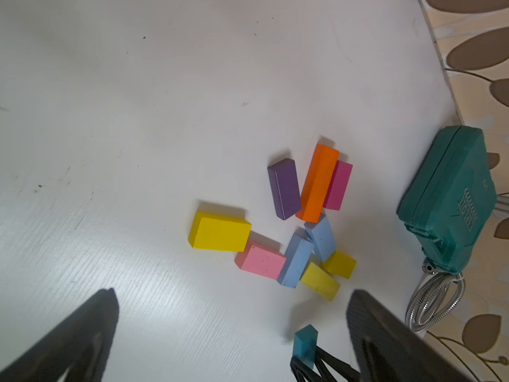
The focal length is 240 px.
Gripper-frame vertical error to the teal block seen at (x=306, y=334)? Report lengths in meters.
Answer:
The up/down move of the end effector in its own frame that lines it up with the teal block seen at (x=306, y=334) is 0.260 m down.
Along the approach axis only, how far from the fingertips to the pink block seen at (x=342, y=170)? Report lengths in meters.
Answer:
Roughly 0.206 m ahead of the tips.
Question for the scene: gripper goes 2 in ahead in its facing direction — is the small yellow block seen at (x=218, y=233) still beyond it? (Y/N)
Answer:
Y
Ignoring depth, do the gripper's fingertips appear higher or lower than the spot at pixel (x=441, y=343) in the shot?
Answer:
The gripper's fingertips are higher in the shot.
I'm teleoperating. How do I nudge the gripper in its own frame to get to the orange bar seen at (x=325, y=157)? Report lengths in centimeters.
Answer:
The hand-frame displacement from the fingertips to the orange bar seen at (x=325, y=157) is 11.0 cm right, 3.2 cm down and 19.7 cm forward.
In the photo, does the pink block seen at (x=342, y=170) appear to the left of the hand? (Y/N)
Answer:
N
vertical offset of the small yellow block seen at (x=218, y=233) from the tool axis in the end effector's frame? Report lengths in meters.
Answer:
The TCP, moving up or down in the gripper's frame to center on the small yellow block seen at (x=218, y=233), needs to go 0.072 m down.
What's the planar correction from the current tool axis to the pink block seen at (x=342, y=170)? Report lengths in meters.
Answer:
The sideways and vertical offset from the gripper's axis to the pink block seen at (x=342, y=170) is 0.138 m right and 0.054 m down.
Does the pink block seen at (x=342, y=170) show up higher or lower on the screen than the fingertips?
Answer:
The pink block seen at (x=342, y=170) is higher in the camera image.
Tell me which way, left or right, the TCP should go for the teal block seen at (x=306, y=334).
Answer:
right
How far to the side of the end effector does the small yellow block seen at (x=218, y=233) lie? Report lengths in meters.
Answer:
Roughly 0.015 m left for the small yellow block seen at (x=218, y=233).
